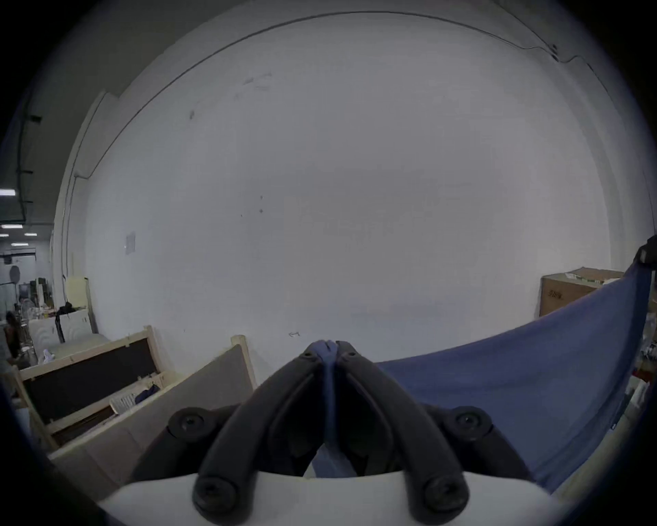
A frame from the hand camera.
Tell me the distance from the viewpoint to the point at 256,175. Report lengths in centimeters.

78.9 centimeters.

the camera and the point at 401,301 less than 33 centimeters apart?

No.

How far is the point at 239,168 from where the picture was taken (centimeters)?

80.4 centimeters.

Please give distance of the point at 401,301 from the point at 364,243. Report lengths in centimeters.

26.6 centimeters.

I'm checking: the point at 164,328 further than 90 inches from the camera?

No.

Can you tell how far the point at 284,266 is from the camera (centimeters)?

78.3 centimeters.

